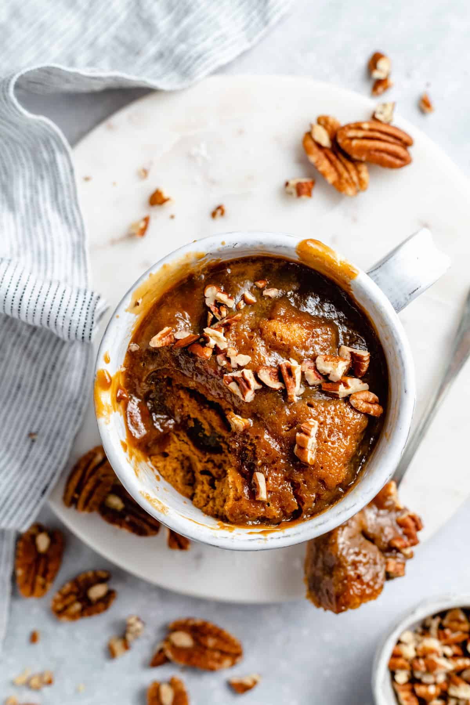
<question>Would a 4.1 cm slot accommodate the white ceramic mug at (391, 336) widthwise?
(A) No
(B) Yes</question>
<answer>(A) No</answer>
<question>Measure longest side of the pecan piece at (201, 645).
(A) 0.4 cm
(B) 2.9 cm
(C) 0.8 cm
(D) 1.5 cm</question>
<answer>(B) 2.9 cm</answer>
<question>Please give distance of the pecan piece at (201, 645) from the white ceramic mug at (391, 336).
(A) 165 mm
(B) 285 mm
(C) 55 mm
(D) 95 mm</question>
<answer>(A) 165 mm</answer>
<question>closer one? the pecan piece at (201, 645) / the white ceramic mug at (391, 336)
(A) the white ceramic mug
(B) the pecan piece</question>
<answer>(A) the white ceramic mug</answer>
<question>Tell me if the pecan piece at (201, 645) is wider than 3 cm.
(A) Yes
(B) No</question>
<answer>(B) No</answer>
